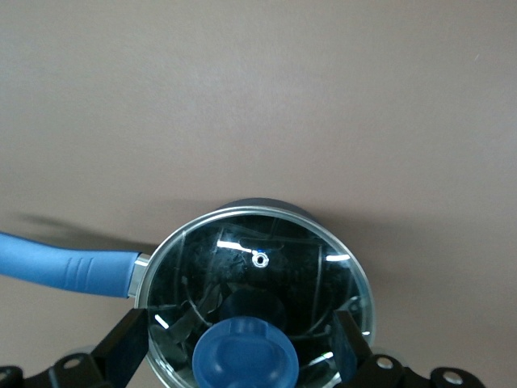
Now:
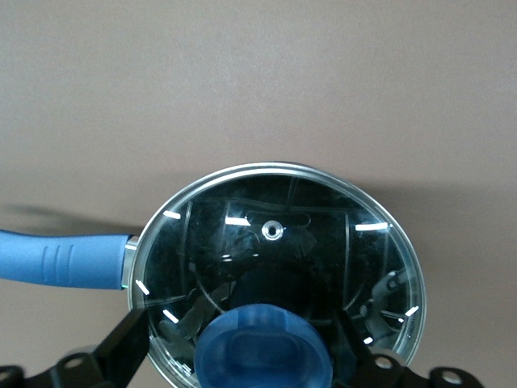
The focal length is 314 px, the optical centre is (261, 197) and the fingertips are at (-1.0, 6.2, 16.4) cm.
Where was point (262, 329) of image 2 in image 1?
[247, 337]
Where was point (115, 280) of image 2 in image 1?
[123, 290]
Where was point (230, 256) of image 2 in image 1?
[225, 277]
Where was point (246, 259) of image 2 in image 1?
[238, 281]
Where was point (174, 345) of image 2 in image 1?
[163, 347]
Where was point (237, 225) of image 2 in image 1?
[230, 250]
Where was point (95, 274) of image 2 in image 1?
[108, 284]
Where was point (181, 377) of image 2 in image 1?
[168, 374]
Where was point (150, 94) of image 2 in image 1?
[162, 131]
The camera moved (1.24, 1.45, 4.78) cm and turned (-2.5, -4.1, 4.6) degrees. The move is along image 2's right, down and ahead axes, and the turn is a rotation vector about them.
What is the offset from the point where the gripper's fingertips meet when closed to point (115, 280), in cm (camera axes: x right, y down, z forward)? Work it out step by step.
In image 1: (123, 290)
Lens distortion: small
Without the rotation = (123, 290) rotated by (2.5, 4.1, -4.6) degrees = (157, 282)
Shift in x = 157 - 115 = 42 px
Pixels from centre = 157 - 261 = -104 px
Depth = (focal length * move right - pixels from centre * move ahead) / shift = (314 * 1.24 - (-104) * 4.78) / 42 = (389.36 - (-497.12)) / 42 = 886.48 / 42 = 21.1 cm
Right of the camera = (x - centre x) * depth / focal length = (115 - 261) * 21.1 / 314 = -9.8 cm
Down from the camera = (y - centre y) * depth / focal length = (280 - 197) * 21.1 / 314 = 5.6 cm
Offset = (right, down, depth) - fingertips = (-9.8, 5.6, 21.1) - (-1.0, 6.2, 16.4) = (-8.8, -0.6, 4.7) cm
Between the fingers? no
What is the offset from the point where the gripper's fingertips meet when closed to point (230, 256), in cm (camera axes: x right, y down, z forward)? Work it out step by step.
In image 1: (225, 277)
Lens distortion: small
Without the rotation = (225, 277) rotated by (2.5, 4.1, -4.6) degrees = (254, 264)
Shift in x = 254 - 230 = 24 px
Pixels from centre = 254 - 261 = -7 px
Depth = (focal length * move right - pixels from centre * move ahead) / shift = (314 * 1.24 - (-7) * 4.78) / 24 = (389.36 - (-33.46)) / 24 = 422.82 / 24 = 17.6 cm
Right of the camera = (x - centre x) * depth / focal length = (230 - 261) * 17.6 / 314 = -1.7 cm
Down from the camera = (y - centre y) * depth / focal length = (256 - 197) * 17.6 / 314 = 3.3 cm
Offset = (right, down, depth) - fingertips = (-1.7, 3.3, 17.6) - (-1.0, 6.2, 16.4) = (-0.7, -2.9, 1.2) cm
Between the fingers? no
